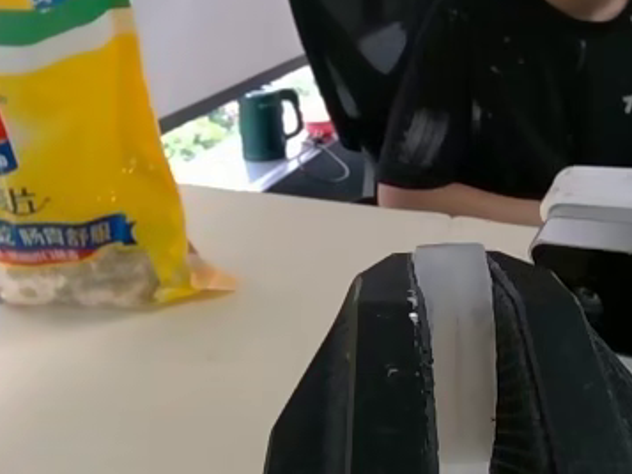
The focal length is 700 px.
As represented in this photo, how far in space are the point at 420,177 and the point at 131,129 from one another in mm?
477

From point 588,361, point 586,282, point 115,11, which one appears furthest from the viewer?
point 115,11

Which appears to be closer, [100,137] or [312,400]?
[312,400]

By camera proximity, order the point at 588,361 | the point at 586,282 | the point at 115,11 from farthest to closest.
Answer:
the point at 115,11, the point at 586,282, the point at 588,361

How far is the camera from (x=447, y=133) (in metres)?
0.90

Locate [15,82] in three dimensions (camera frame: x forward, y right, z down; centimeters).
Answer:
(47.2, -19.6, -10.2)

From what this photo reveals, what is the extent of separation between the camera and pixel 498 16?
33.86 inches

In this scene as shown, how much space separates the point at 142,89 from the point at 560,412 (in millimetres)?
488

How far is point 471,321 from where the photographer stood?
0.08m

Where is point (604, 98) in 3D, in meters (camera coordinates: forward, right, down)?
(0.868, 0.371, -0.179)

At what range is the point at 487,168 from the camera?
0.92 meters

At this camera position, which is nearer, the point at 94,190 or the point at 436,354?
the point at 436,354

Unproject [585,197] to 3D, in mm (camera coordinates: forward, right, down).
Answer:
(170, 67, -10)

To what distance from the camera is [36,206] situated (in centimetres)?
51.1

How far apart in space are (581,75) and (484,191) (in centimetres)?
19.4

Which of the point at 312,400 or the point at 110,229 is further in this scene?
the point at 110,229

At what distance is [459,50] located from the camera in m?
0.88

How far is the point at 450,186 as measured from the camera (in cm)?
91.3

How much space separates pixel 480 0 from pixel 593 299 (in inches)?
30.44

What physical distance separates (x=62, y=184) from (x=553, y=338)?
48.3 cm

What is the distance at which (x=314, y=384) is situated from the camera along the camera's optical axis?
2.91 inches

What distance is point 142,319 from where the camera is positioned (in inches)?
22.50
